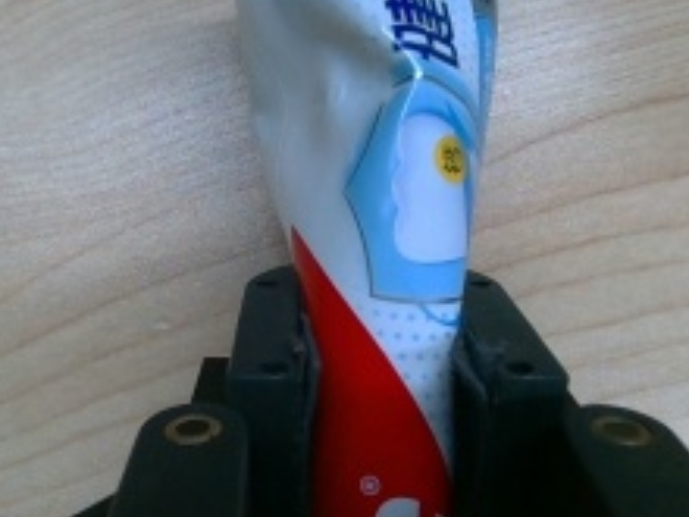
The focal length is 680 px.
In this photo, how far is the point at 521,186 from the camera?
0.14 metres

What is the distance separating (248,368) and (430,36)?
46 mm

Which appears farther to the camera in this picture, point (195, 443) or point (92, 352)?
point (92, 352)

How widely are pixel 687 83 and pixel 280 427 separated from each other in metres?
0.11

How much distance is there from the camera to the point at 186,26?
13.4 cm

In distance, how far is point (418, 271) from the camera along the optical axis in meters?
0.08

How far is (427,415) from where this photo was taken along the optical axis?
0.08 meters

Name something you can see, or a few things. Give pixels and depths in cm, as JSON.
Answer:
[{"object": "toothpaste tube", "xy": [386, 220], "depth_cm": 8.3}]

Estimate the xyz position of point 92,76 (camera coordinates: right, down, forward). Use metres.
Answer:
(-0.049, -0.035, 0.131)

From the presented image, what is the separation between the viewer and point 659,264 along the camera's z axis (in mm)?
135

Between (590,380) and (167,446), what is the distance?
0.09 metres

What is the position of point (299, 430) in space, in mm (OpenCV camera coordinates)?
(-5, 20, 78)

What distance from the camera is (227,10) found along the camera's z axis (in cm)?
13.5

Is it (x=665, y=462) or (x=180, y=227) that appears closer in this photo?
(x=665, y=462)

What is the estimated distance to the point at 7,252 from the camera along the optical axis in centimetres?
12.5

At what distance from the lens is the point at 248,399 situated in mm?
76

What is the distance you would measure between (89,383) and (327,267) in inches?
2.45
